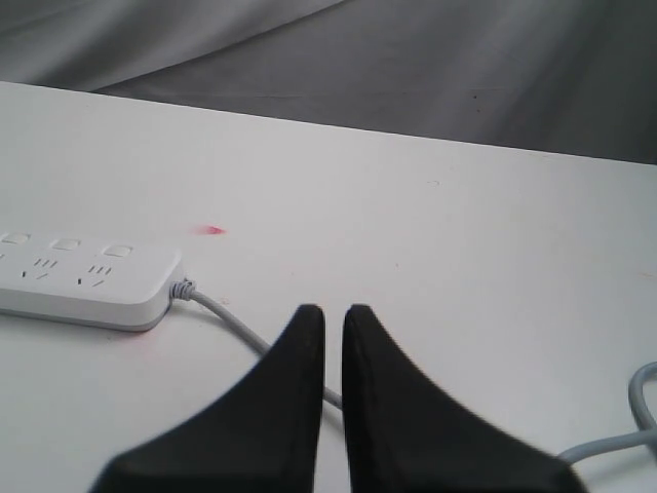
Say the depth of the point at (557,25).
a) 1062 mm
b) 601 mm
a)
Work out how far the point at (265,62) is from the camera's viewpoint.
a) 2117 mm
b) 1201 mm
b)
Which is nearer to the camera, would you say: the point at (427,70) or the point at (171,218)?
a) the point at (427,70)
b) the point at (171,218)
b)
